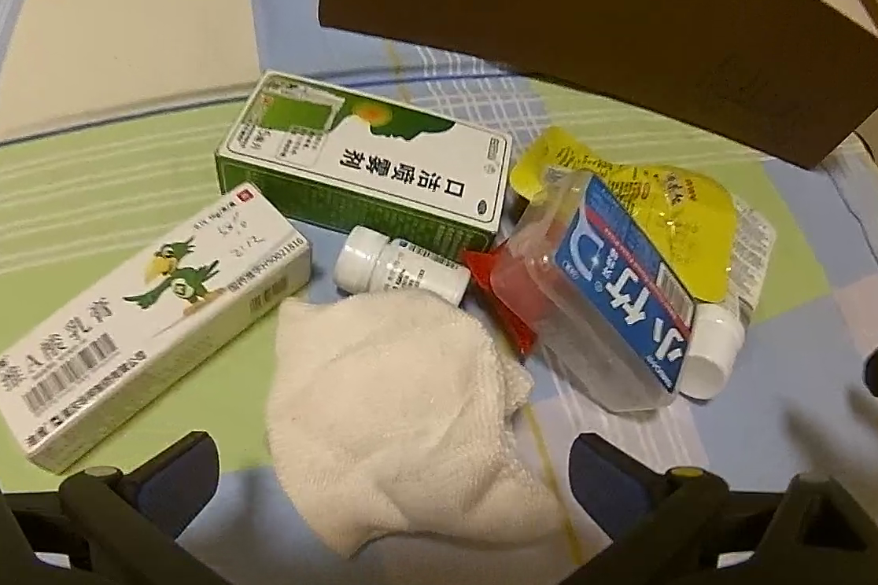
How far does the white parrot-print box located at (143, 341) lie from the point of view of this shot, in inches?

7.2

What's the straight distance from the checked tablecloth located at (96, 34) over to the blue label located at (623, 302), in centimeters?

29.7

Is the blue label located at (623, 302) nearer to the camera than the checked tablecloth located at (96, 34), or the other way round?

blue label

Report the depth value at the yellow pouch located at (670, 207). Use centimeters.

24.1

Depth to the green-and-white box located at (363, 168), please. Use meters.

0.225

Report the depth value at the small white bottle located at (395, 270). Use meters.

0.211

